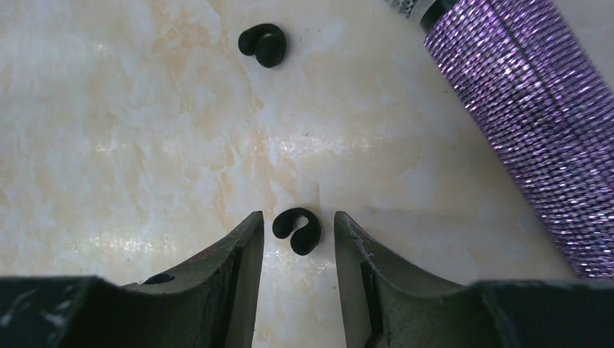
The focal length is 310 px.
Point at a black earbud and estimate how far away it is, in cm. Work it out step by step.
Pixel: (263, 43)
Endpoints: (245, 31), (284, 55)
Apparent size = sqrt((284 - 245)^2 + (55 - 31)^2) = 46 px
Physical size ≈ 2.5 cm
Distance = focal length * physical size / apparent size = 310 * 2.5 / 46 = 16.8 cm
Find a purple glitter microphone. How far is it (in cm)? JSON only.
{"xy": [502, 43], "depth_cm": 10.5}
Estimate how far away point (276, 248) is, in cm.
18.3
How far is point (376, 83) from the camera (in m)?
0.159
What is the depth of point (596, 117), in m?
0.101
